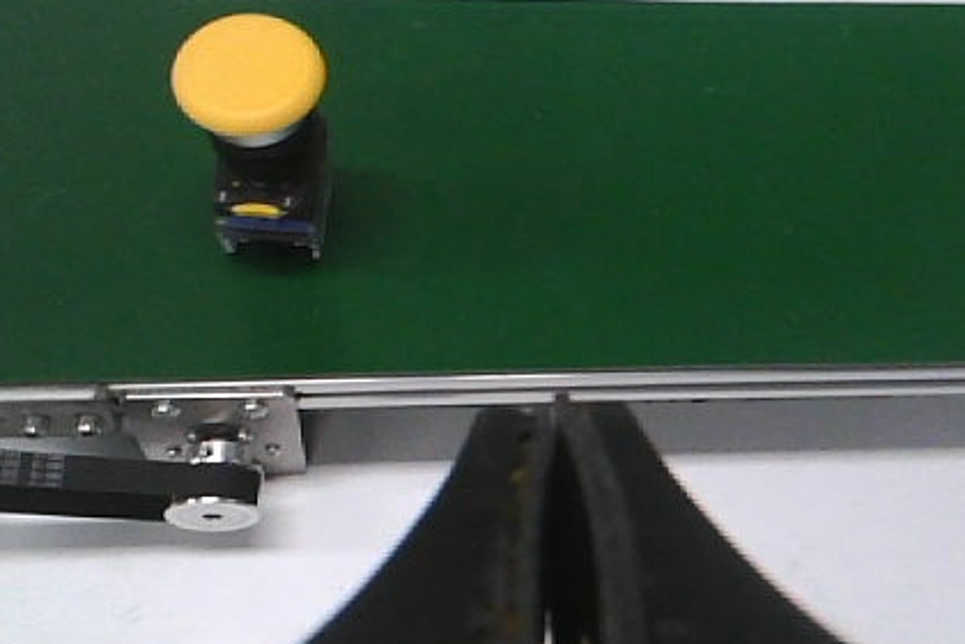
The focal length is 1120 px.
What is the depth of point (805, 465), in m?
0.399
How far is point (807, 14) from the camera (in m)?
0.414
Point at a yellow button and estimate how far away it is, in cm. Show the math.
Pixel: (251, 70)
Opposite edges: (173, 75), (325, 75)
Apparent span = 325 - 173 = 152 px
True span ≈ 3.8 cm
Depth = focal length · true span / apparent span = 1120 · 3.8 / 152 = 28.0 cm
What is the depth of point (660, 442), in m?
0.399
